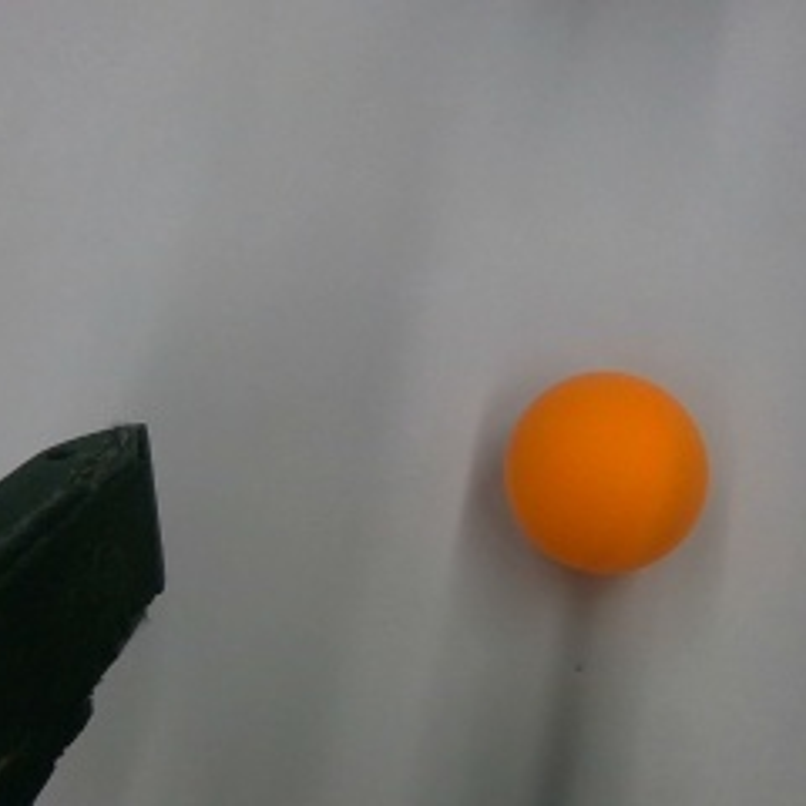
**Set the gripper width for the orange ball @ (x=606, y=458): how wide is it? Give it in cm.**
4 cm.

